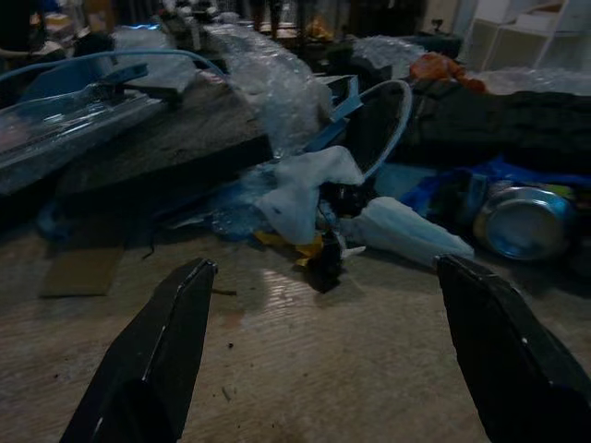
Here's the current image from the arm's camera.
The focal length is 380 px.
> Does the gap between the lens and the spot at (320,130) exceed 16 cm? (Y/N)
Y
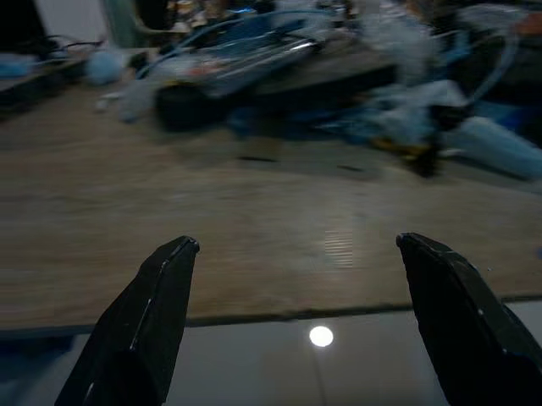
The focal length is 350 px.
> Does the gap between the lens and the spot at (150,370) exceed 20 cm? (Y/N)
N
